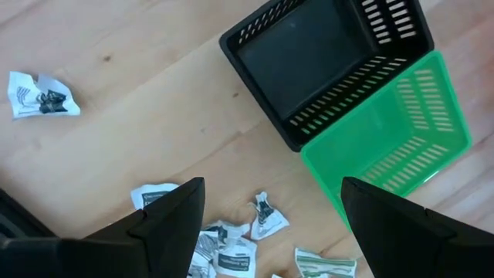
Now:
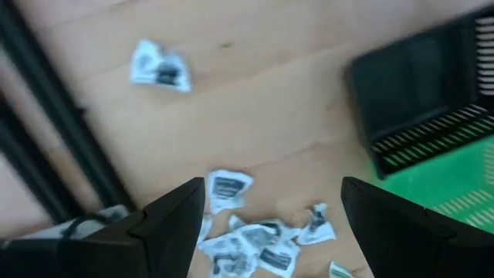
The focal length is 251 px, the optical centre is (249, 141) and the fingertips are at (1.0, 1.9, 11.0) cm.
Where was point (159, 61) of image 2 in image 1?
[38, 91]
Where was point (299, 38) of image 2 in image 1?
[178, 33]
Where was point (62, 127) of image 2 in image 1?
out of view
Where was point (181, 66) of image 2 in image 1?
[62, 91]
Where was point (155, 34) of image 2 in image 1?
[25, 62]
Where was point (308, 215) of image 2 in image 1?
[253, 208]
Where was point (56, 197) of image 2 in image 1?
out of view
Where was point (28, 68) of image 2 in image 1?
out of view
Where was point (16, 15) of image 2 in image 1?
out of view
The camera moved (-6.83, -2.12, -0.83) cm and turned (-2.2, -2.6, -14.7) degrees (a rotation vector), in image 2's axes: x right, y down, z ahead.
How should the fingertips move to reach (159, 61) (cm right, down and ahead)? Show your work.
In image 1: (38, 91)
Lens distortion: small
Without the rotation = (38, 91) rotated by (2.2, 2.6, 14.7) degrees = (74, 33)
Disparity in x = 74 - 159 = -85 px
Pixels from centre = 74 - 249 = -175 px
Depth = (focal length * move right - pixels from centre * move ahead) / disparity = (251 * (-6.83) - (-175) * (-0.83)) / (-85) = (-1714.33 - 145.25) / (-85) = -1859.58 / (-85) = 21.9 cm
Right of the camera = (x - centre x) * depth / focal length = (159 - 249) * 21.9 / 251 = -7.9 cm
Down from the camera = (y - centre y) * depth / focal length = (61 - 141) * 21.9 / 251 = -7.0 cm
Offset = (right, down, depth) - fingertips = (-7.9, -7.0, 21.9) - (1.0, 1.9, 11.0) = (-8.9, -8.9, 10.9) cm
Is that point where the fingertips would close? no
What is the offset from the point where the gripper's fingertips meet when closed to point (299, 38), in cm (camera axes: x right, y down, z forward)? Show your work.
In image 1: (178, 33)
Lens distortion: small
Without the rotation = (178, 33) rotated by (2.2, 2.6, 14.7) degrees = (220, 9)
Disparity in x = 220 - 299 = -79 px
Pixels from centre = 220 - 249 = -29 px
Depth = (focal length * move right - pixels from centre * move ahead) / disparity = (251 * (-6.83) - (-29) * (-0.83)) / (-79) = (-1714.33 - 24.07) / (-79) = -1738.4 / (-79) = 22.0 cm
Right of the camera ~ 4.5 cm
Down from the camera ~ -9.1 cm
Offset = (right, down, depth) - fingertips = (4.5, -9.1, 22.0) - (1.0, 1.9, 11.0) = (3.5, -11.0, 11.0) cm
Is that point where the fingertips would close? no
